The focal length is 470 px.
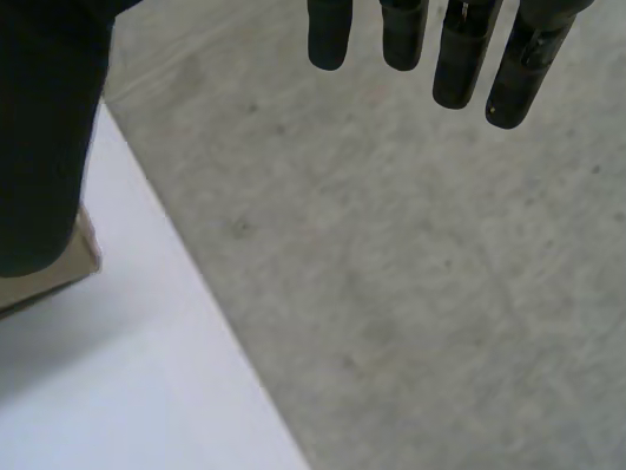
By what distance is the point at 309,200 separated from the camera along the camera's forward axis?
20.89 inches

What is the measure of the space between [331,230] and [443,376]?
0.211 m

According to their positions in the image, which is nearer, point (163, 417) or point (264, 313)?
point (163, 417)

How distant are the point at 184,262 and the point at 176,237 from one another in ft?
0.109

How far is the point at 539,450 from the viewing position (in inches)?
20.94

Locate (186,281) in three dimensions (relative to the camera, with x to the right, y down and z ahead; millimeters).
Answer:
(-140, 52, 518)

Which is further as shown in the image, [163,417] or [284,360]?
[284,360]

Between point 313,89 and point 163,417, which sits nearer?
point 163,417

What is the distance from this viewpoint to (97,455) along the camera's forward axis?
10.94 inches

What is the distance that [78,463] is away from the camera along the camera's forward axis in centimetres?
26.3

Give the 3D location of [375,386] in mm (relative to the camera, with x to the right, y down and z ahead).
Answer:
(73, 178, 546)

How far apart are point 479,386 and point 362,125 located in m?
0.325

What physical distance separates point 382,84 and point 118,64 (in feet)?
1.011

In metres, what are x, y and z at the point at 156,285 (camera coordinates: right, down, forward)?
(-0.154, 0.049, 0.457)

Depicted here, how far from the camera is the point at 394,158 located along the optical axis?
51.4 centimetres

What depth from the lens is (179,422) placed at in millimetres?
371

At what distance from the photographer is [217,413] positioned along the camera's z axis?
0.431 metres

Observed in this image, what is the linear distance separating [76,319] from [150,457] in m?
0.111

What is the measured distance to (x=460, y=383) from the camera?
53.4cm

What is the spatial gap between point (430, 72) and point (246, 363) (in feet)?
1.275

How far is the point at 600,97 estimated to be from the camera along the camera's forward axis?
48.1cm
